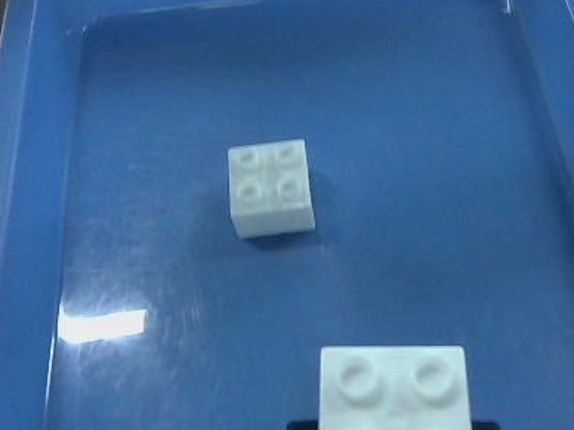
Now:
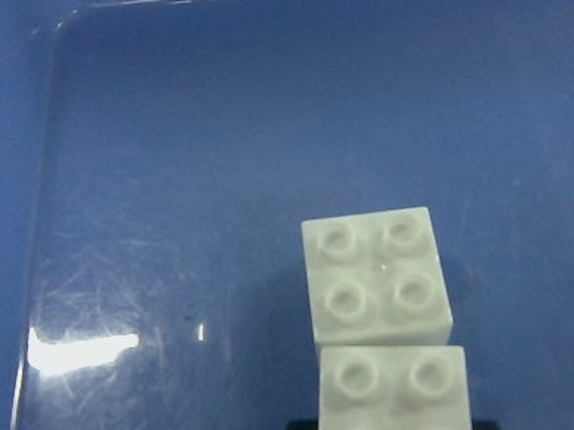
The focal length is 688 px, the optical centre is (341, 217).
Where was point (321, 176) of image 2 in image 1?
[250, 125]
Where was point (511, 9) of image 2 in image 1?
[387, 14]
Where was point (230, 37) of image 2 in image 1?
[197, 36]
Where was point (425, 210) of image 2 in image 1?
[301, 140]
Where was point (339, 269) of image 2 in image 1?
[248, 174]
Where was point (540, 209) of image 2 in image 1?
[387, 143]
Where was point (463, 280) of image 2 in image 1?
[332, 186]
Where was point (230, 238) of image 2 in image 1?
[191, 162]
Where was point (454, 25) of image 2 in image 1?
[348, 26]
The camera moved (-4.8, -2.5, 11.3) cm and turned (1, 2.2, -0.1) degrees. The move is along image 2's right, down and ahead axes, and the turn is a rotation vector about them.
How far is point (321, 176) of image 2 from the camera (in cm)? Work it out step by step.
Same point in image 1: (250, 125)
Lens distortion: small
Without the rotation = (250, 125) rotated by (-1, -2.2, 0.1) degrees = (223, 137)
Parallax in x = 223 - 321 = -98 px
Pixels from centre = 223 - 341 = -118 px
Depth = (focal length × move right - pixels from centre × move ahead) / parallax = (688 × (-4.8) - (-118) × 11.3) / (-98) = (-3302.4 - (-1333.4)) / (-98) = -1969 / (-98) = 20.1 cm
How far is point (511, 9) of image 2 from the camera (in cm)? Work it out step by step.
Same point in image 1: (387, 14)
Lens distortion: small
Without the rotation = (387, 14) rotated by (-1, -2.2, 0.1) degrees = (361, 27)
Parallax in x = 361 - 511 = -150 px
Pixels from centre = 361 - 341 = 20 px
Depth = (focal length × move right - pixels from centre × move ahead) / parallax = (688 × (-4.8) - 20 × 11.3) / (-150) = (-3302.4 - 226) / (-150) = -3528.4 / (-150) = 23.5 cm
